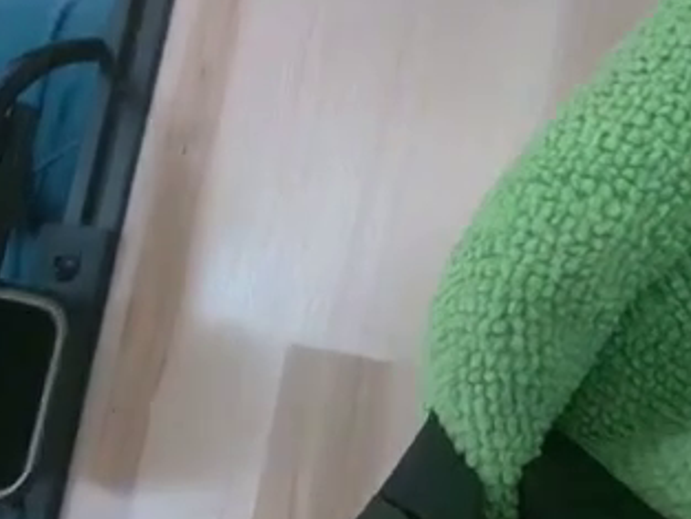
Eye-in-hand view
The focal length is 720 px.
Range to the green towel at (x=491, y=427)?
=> ~3.6 inches.
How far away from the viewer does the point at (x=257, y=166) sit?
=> ~6.7 inches.
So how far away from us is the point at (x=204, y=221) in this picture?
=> ~6.8 inches.
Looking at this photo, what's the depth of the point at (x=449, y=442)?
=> ~3.4 inches.
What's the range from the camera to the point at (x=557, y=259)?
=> ~3.6 inches.
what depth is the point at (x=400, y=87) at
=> ~6.1 inches.
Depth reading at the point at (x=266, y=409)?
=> ~6.1 inches.
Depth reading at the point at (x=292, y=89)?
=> ~6.7 inches.
